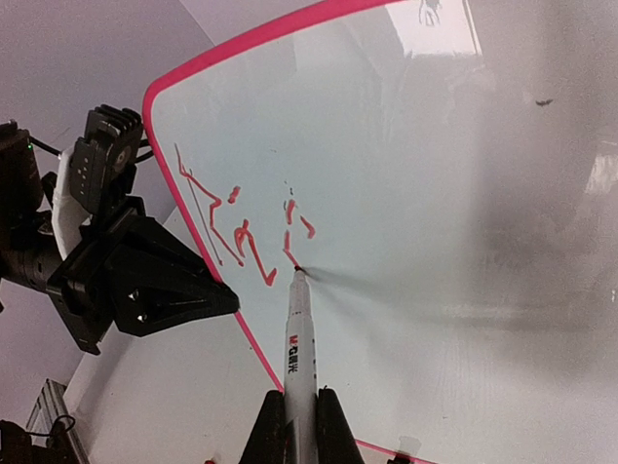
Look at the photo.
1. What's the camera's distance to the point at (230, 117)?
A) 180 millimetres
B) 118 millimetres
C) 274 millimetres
B
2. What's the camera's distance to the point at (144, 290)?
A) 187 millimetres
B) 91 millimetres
A
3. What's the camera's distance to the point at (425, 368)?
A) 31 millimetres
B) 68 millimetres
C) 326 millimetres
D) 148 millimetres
D
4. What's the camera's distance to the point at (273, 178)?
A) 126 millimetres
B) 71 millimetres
A
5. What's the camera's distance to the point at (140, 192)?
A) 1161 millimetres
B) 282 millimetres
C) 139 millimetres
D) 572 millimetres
D
